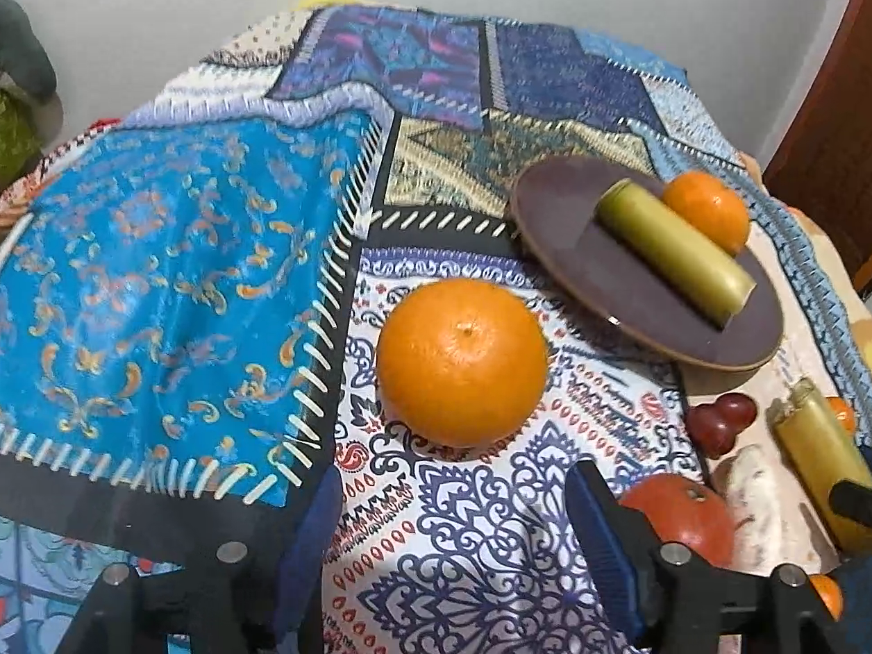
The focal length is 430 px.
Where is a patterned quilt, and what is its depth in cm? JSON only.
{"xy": [164, 273], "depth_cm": 15.7}
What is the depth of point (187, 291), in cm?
15.8
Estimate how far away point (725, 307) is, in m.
0.20
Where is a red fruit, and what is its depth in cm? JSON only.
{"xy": [681, 516], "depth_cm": 11.7}
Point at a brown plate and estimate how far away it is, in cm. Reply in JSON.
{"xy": [566, 238], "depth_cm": 22.8}
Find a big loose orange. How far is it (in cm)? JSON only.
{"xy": [462, 370], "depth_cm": 13.6}
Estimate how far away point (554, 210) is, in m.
0.24
